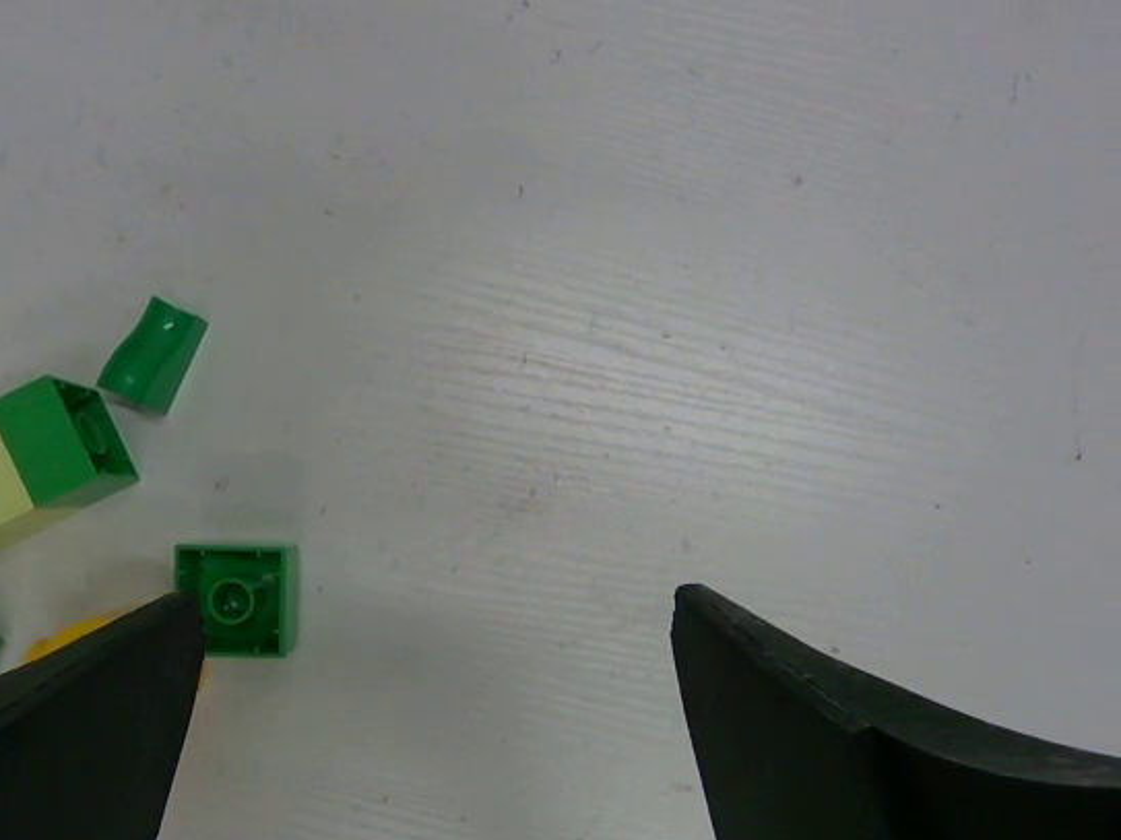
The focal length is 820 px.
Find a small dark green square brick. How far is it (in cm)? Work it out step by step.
Pixel: (242, 587)
Edge pixels: (237, 545), (237, 655)
Span in pixels = 655 - 545 = 110 px
Real span ≈ 3.1 cm
Distance from the camera = focal length × real span / span in pixels = 820 × 3.1 / 110 = 23.1 cm
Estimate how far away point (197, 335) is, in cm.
25.1
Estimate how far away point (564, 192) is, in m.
0.256
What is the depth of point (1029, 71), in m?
0.259
